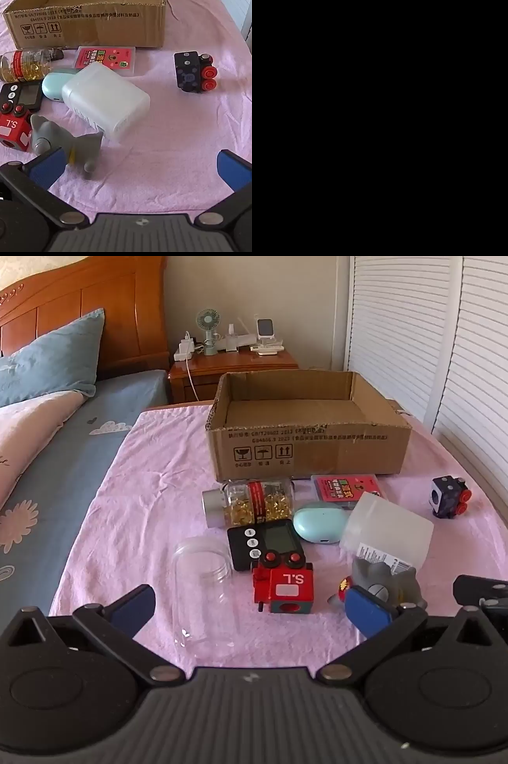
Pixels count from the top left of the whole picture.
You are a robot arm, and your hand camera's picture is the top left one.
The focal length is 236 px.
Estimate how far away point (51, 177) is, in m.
0.11
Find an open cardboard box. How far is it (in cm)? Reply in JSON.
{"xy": [90, 27], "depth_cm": 32.7}
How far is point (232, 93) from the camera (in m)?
0.30
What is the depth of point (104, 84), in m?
0.26
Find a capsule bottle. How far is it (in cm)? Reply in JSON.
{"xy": [20, 67], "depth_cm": 28.5}
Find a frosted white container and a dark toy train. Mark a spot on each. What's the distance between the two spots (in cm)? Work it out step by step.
Frosted white container: pixel (106, 101), depth ≈ 24.4 cm
Dark toy train: pixel (194, 72), depth ≈ 27.7 cm
Gap across the image ≈ 10.5 cm
Depth gap = 27.7 - 24.4 = 3.3 cm
Total distance = sqrt(gap across the image^2 + depth gap^2) = sqrt(10.5^2 + 3.3^2) = 11.0 cm
